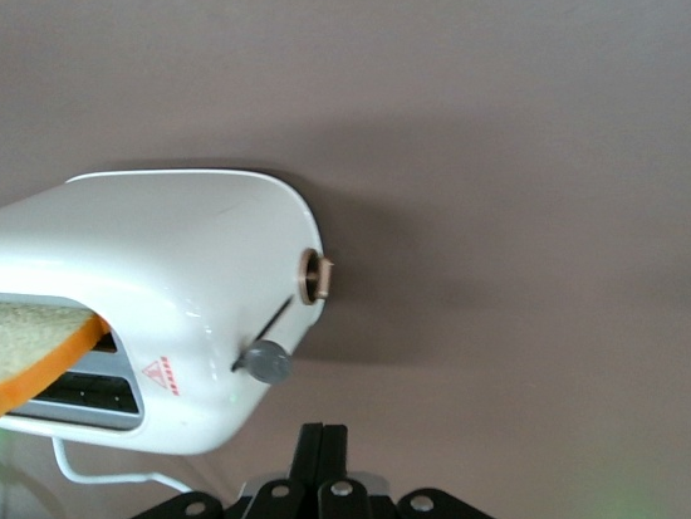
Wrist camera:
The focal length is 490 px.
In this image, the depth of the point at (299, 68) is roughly 31.6 cm.
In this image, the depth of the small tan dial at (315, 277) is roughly 32.7 cm.
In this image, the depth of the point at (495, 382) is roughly 37.4 cm.
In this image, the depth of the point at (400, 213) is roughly 33.8 cm.
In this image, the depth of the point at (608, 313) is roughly 32.6 cm.
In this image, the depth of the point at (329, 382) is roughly 42.0 cm.
